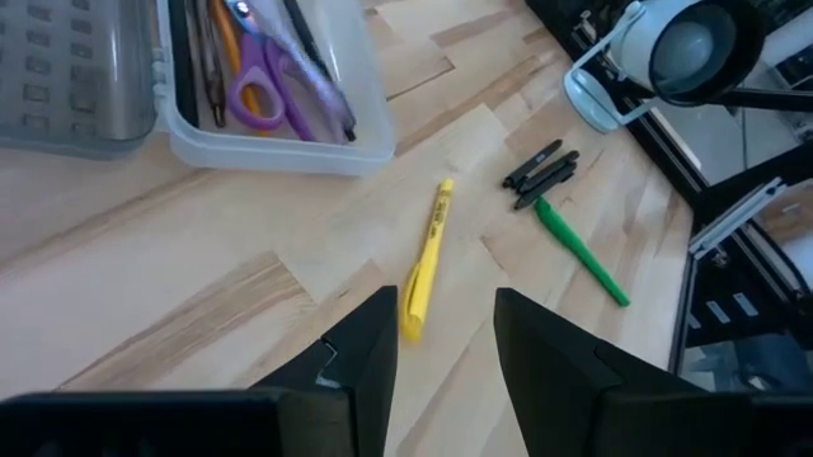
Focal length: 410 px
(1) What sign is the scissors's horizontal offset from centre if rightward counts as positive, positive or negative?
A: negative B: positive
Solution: A
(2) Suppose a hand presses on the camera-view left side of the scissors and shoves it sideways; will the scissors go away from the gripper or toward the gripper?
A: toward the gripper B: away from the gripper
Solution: A
